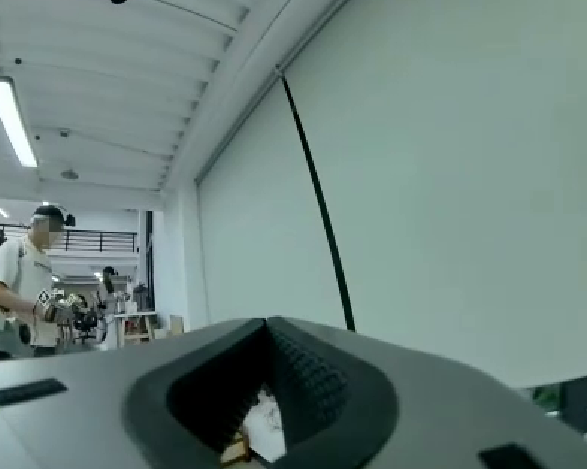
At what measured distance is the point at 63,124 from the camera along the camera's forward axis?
4.598 ft

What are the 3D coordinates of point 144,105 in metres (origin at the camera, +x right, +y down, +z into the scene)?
(-1.410, -1.215, 1.652)

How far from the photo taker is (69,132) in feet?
4.990

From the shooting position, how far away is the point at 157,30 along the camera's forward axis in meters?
1.051

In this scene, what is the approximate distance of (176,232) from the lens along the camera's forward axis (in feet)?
8.475

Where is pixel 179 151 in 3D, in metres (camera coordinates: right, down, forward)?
(-1.298, -0.941, 2.273)

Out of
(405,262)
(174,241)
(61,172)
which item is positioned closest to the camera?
(405,262)

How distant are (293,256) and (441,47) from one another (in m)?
1.228

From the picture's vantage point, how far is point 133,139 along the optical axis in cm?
201.7

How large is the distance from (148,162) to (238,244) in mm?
1866

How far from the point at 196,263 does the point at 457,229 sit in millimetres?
2397

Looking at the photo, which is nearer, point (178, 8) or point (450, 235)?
point (450, 235)

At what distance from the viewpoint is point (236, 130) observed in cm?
186.4

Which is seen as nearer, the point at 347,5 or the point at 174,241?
the point at 347,5

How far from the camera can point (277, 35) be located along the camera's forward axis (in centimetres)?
112.9

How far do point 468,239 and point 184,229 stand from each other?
2.551 meters

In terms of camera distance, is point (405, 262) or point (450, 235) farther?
point (405, 262)

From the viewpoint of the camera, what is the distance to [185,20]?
1.059m

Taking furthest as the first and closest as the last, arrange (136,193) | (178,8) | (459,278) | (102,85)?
(136,193) → (102,85) → (178,8) → (459,278)

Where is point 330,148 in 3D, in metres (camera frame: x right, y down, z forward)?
(0.196, -0.432, 1.095)

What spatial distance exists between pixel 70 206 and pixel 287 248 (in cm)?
328.1

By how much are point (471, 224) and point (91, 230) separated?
29.342ft

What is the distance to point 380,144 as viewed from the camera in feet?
2.928
